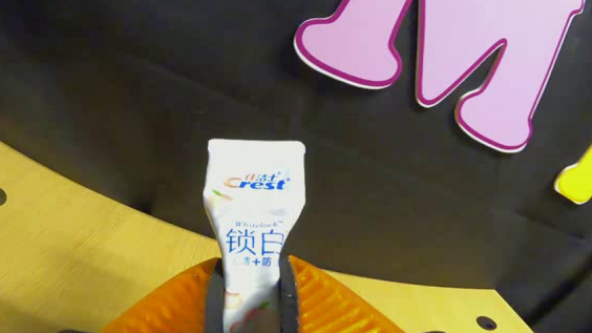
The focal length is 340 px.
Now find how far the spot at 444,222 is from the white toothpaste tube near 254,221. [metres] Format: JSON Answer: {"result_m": 0.384}
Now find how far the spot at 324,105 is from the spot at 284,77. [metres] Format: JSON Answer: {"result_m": 0.054}
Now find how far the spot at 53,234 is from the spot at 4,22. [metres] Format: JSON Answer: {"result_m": 0.313}
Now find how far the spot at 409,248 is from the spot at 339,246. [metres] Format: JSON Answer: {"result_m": 0.107}
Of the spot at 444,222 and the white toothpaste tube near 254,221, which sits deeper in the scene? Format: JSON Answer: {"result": "spot at 444,222"}
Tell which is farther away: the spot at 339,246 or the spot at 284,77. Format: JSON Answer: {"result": "spot at 339,246"}
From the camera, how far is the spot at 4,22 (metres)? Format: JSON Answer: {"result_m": 0.263}
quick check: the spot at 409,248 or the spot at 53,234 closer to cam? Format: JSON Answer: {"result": "spot at 53,234"}
